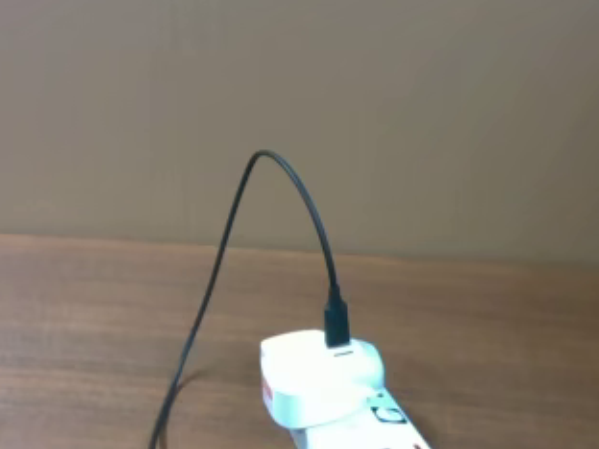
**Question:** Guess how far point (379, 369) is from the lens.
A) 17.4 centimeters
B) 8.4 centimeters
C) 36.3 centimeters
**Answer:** C

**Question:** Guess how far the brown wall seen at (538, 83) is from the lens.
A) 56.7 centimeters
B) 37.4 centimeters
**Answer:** A

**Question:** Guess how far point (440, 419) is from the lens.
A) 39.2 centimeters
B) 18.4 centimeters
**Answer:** A

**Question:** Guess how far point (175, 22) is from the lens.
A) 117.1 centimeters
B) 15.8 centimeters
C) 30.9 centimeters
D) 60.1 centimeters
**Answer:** D

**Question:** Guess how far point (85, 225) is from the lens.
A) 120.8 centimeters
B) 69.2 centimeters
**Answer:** B

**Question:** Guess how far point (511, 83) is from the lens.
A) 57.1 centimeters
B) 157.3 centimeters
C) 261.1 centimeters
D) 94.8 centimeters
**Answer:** A

